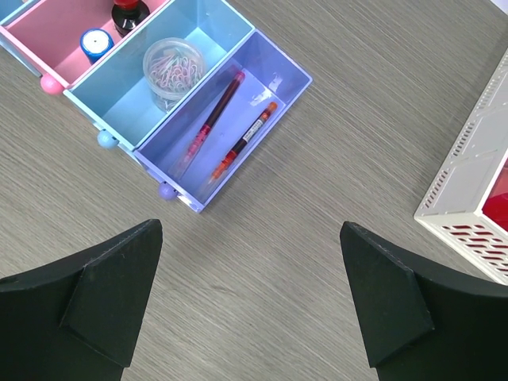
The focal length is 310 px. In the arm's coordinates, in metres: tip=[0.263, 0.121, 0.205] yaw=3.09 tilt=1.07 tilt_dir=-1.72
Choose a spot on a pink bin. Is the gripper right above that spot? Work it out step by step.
Pink bin: at (46, 33)
Spot straight below the gripper: (221, 240)
Gap right in the image ≈ -0.173 m
Gap up in the image ≈ 0.186 m
Image right, in the arm's axes = (cos(yaw), sin(yaw)) = (cos(3.09), sin(3.09)) = (-0.999, 0.052)
Image up, in the arm's axes = (-sin(yaw), cos(yaw)) = (-0.052, -0.999)
Move = gap right * image right + gap up * image up = -0.173 * (-0.999, 0.052) + 0.186 * (-0.052, -0.999) = (0.163, -0.195) m
Goal = tip + move = (0.263, 0.121) + (0.163, -0.195) = (0.426, -0.074) m
Distance to move = sqrt(0.163^2 + (-0.195)^2) = 0.254 m
Lined up (within 0.02 m)? 0.254 >= 0.02, so no
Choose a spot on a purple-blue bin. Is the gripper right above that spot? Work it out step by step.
Purple-blue bin: at (275, 78)
Spot straight below the gripper: (221, 240)
Gap right in the image ≈ 0.051 m
Gap up in the image ≈ 0.173 m
Image right, in the arm's axes = (cos(yaw), sin(yaw)) = (cos(3.09), sin(3.09)) = (-0.999, 0.052)
Image up, in the arm's axes = (-sin(yaw), cos(yaw)) = (-0.052, -0.999)
Move = gap right * image right + gap up * image up = 0.051 * (-0.999, 0.052) + 0.173 * (-0.052, -0.999) = (-0.060, -0.170) m
Goal = tip + move = (0.263, 0.121) + (-0.060, -0.170) = (0.203, -0.049) m
Distance to move = sqrt((-0.060)^2 + (-0.170)^2) = 0.180 m
Lined up (within 0.02 m)? 0.180 >= 0.02, so no
